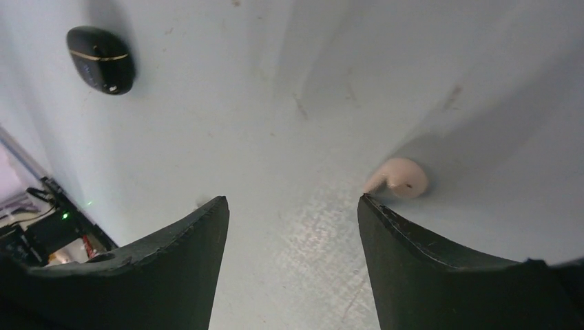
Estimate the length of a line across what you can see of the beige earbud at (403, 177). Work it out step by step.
Real span ~ 2.4 cm
Endpoints: (373, 174), (427, 181)
Apparent span = sqrt((427 - 373)**2 + (181 - 174)**2) = 54 px
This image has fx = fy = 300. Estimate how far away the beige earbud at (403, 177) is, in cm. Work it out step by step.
Distance = focal length * real span / apparent span = 300 * 2.4 / 54 = 13.3 cm
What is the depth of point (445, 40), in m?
0.099
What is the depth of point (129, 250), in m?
0.079
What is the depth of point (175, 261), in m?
0.082
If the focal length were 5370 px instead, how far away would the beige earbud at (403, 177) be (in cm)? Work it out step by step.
Distance = focal length * real span / apparent span = 5370 * 2.4 / 54 = 238.7 cm
